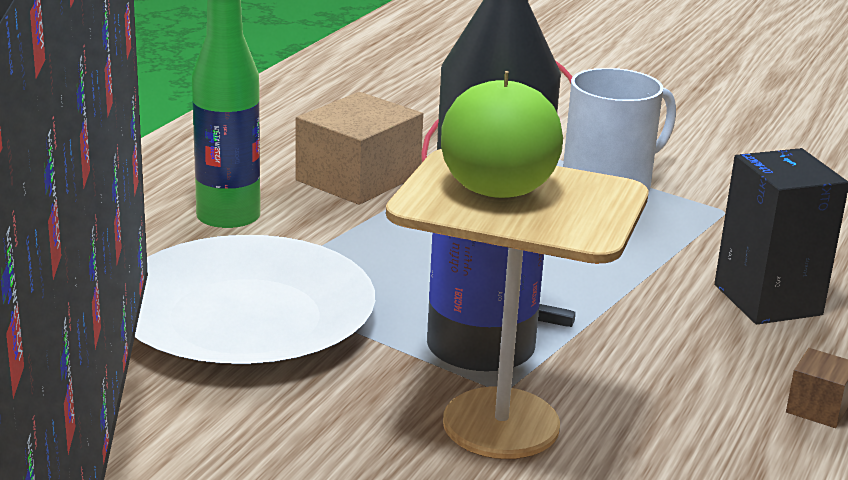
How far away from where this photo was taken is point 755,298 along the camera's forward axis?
118.0 cm

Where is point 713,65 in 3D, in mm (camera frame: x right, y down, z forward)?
(361, -217, 1758)

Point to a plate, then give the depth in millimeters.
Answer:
(251,299), 1177 millimeters

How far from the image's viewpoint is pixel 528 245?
35.22 inches

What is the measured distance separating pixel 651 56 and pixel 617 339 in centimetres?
71.0

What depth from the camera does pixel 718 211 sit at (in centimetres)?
138.0

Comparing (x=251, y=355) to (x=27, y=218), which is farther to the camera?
(x=251, y=355)

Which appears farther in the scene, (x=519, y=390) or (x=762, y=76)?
(x=762, y=76)

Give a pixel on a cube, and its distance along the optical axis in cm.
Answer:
[819, 388], 104.6 cm

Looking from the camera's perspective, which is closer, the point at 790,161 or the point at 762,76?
the point at 790,161

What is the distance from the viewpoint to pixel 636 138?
1362mm

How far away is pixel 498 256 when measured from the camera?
105.5 cm

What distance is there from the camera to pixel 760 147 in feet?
5.018

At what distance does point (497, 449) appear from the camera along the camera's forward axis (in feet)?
3.269

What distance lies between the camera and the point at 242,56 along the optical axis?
1.243 meters

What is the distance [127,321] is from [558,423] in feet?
1.083

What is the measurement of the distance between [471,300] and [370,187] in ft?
1.037

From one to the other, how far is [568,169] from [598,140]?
377 mm

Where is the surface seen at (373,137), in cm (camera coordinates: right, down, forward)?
(-4.8, -9.7, 134.0)
